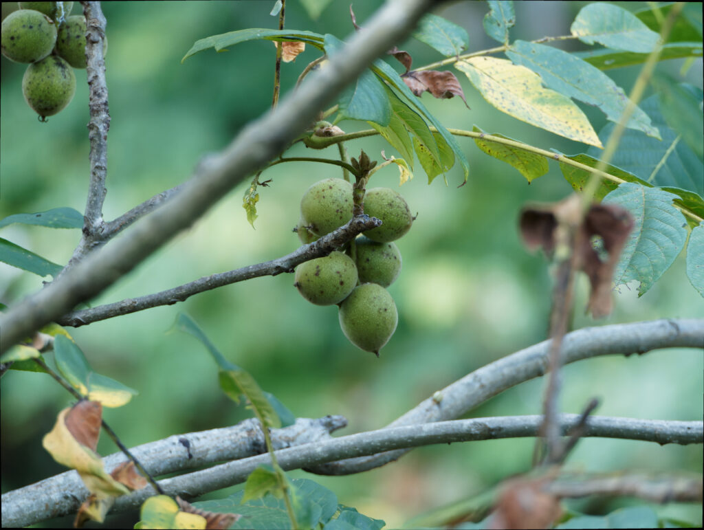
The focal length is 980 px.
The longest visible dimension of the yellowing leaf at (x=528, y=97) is 11.2cm.
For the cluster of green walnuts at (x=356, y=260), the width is 7.7cm.
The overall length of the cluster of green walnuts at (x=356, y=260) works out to 12.6cm.
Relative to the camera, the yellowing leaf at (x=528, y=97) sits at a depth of 66.3cm.
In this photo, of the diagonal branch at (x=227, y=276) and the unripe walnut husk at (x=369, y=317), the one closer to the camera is the diagonal branch.
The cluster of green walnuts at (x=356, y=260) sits 73.5cm from the camera.
